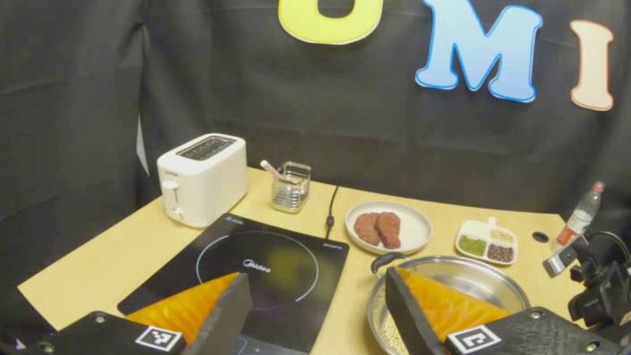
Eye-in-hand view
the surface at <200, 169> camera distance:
57.1 cm.
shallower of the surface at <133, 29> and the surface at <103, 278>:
The surface at <103, 278>.
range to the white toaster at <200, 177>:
57.4 cm.
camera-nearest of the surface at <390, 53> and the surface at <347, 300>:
The surface at <347, 300>.
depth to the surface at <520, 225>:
69.1 cm.
